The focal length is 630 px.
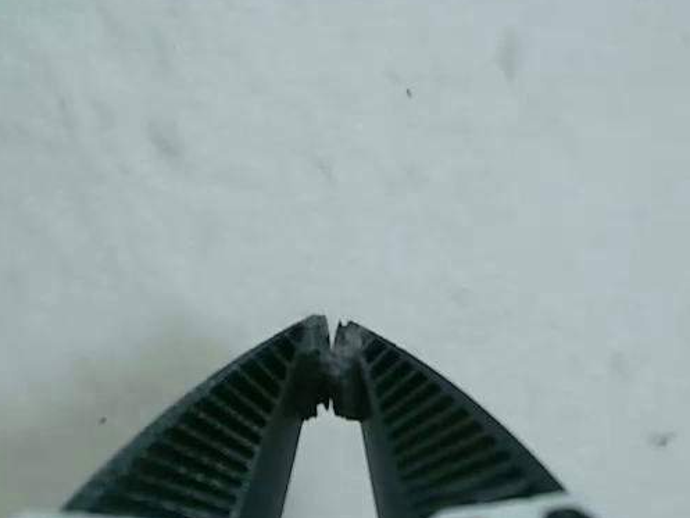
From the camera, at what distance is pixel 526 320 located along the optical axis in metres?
0.228

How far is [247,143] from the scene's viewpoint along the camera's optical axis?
0.728ft

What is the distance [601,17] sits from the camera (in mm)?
259

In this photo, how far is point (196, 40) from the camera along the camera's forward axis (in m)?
0.226

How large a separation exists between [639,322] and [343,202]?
0.120 metres

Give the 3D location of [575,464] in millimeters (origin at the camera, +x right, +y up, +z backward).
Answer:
(80, -71, -221)

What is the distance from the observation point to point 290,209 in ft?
0.722

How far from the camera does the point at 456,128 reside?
23.7 cm

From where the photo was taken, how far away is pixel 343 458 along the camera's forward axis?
208mm

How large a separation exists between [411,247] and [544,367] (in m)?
0.064

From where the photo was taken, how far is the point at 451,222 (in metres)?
0.230

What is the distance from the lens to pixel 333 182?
22.5 cm

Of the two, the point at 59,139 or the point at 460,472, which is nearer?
the point at 460,472

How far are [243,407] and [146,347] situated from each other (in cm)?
10.4

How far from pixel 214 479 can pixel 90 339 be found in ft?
0.404

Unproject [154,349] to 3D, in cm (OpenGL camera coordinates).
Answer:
(-6.1, -2.9, -20.3)

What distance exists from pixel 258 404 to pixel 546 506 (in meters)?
0.052

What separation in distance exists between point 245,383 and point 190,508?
1.14 inches

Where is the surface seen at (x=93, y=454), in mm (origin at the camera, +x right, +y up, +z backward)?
(-76, -59, -195)

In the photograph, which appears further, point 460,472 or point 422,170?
point 422,170

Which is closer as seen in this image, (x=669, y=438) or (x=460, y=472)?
(x=460, y=472)
